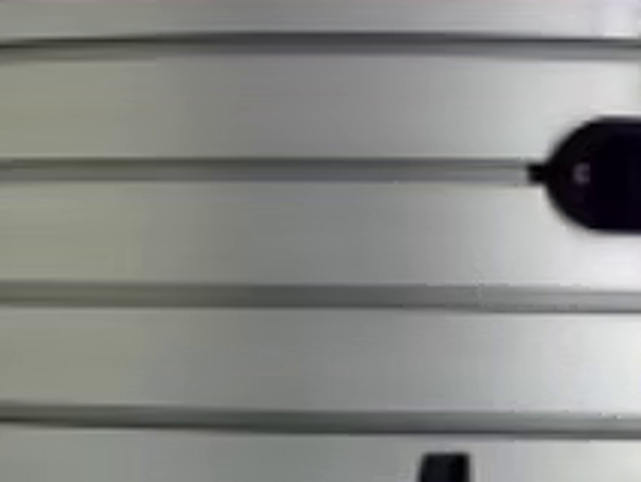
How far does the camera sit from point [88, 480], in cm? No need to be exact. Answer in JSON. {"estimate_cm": 47}
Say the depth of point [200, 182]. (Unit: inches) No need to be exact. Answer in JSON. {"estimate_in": 18}
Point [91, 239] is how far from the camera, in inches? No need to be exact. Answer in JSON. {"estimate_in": 19}
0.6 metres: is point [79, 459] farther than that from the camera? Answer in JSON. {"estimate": false}
